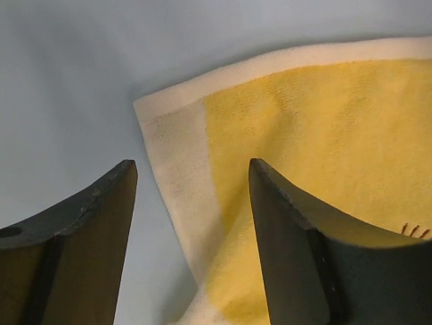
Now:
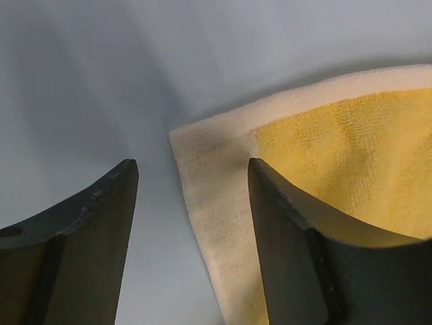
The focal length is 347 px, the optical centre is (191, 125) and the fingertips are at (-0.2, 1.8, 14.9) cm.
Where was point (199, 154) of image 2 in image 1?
[157, 118]
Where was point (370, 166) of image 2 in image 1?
[295, 124]
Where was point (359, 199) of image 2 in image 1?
[290, 154]
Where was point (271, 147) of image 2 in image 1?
[215, 112]
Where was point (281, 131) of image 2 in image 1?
[224, 99]
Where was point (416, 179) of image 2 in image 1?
[340, 139]
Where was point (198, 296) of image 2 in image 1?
[164, 242]
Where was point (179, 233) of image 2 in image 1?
[143, 184]
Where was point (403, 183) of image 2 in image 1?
[329, 143]
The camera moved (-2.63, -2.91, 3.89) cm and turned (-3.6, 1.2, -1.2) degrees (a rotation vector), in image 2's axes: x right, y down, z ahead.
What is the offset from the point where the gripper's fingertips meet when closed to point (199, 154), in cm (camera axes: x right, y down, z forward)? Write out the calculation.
In image 1: (157, 118)
Lens distortion: small
With the camera's turn undone = (157, 118) rotated by (3.6, -1.2, 1.2) degrees = (150, 95)
Shift in y = 95 - 154 = -59 px
Pixels from centre = 95 - 125 = -30 px
Depth = (focal length * move down - pixels from centre * move ahead) / shift = (347 * (-2.91) - (-30) * 3.89) / (-59) = (-1009.77 - (-116.7)) / (-59) = -893.07 / (-59) = 15.1 cm
Right of the camera = (x - centre x) * depth / focal length = (199 - 191) * 15.1 / 347 = 0.3 cm
Down from the camera = (y - centre y) * depth / focal length = (154 - 125) * 15.1 / 347 = 1.3 cm
From the fingertips = (right, down, depth) - fingertips = (0.3, 1.3, 15.1) - (-0.2, 1.8, 14.9) = (0.5, -0.5, 0.2) cm
If I closed now, would that point be between the fingertips? yes
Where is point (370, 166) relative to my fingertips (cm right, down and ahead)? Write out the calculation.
In image 1: (295, 124)
Lens distortion: small
With the camera's turn undone = (295, 124) rotated by (3.6, -1.2, 1.2) degrees = (288, 104)
Shift in x = 288 - 370 = -82 px
Pixels from centre = 288 - 191 = 97 px
Depth = (focal length * move right - pixels from centre * move ahead) / shift = (347 * (-2.63) - 97 * 3.89) / (-82) = (-912.61 - 377.33) / (-82) = -1289.94 / (-82) = 15.7 cm
Right of the camera = (x - centre x) * depth / focal length = (370 - 191) * 15.7 / 347 = 8.1 cm
Down from the camera = (y - centre y) * depth / focal length = (166 - 125) * 15.7 / 347 = 1.9 cm
From the fingertips = (right, down, depth) - fingertips = (8.1, 1.9, 15.7) - (-0.2, 1.8, 14.9) = (8.3, 0.1, 0.8) cm
If I closed now, would that point be between the fingertips? no
